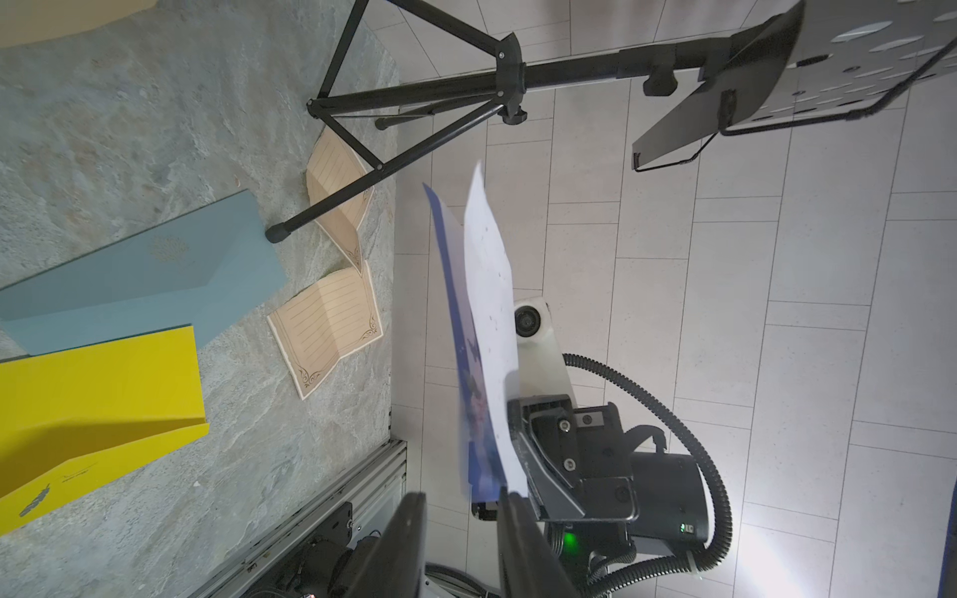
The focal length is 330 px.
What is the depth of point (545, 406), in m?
0.194
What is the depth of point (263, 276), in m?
0.397
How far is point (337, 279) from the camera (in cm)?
51.2
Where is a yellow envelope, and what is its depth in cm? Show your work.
Position in the image: (101, 407)
Endpoints: (79, 348), (106, 483)
Span in the image = √((106 − 79)² + (483 − 348)²) = 138 px
True span ≈ 10.6 cm
Depth = focal length × true span ÷ span in the image = 330 × 10.6 ÷ 138 = 25.3 cm
